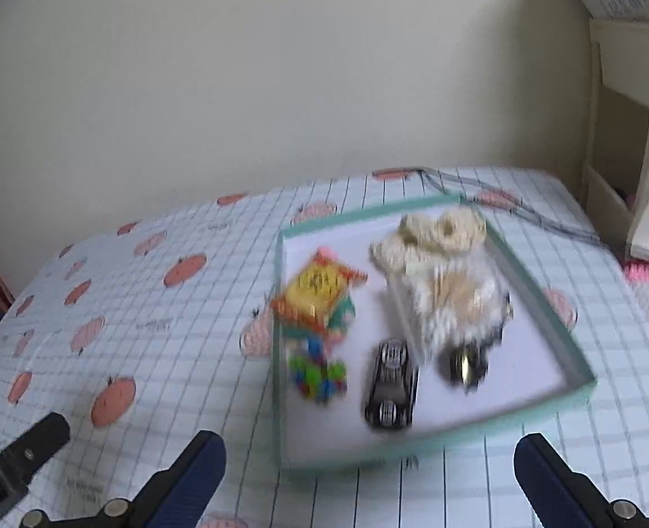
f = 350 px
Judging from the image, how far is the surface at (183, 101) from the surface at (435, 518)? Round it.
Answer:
74 centimetres
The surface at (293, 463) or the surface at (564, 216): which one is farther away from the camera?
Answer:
the surface at (564, 216)
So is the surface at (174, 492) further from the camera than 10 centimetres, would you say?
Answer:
no
